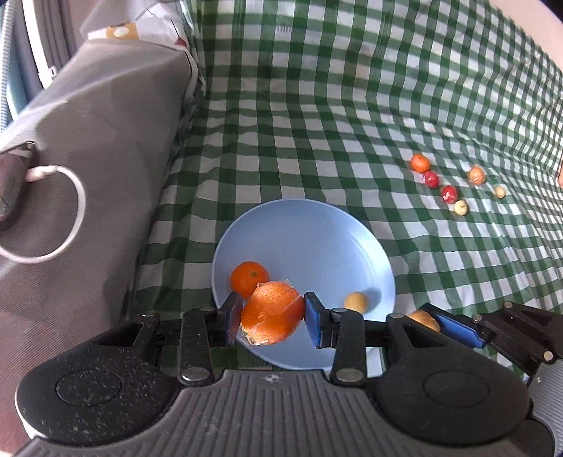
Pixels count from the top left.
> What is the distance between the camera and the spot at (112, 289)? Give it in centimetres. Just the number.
17.1
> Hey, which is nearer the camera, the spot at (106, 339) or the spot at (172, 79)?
spot at (106, 339)
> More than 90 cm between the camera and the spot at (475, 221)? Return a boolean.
False
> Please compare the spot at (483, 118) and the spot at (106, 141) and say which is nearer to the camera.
spot at (106, 141)
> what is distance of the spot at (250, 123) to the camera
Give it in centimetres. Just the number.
42.4
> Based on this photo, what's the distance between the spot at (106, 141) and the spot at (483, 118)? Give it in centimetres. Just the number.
83.1
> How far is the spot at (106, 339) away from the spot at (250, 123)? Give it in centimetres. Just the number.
42.1
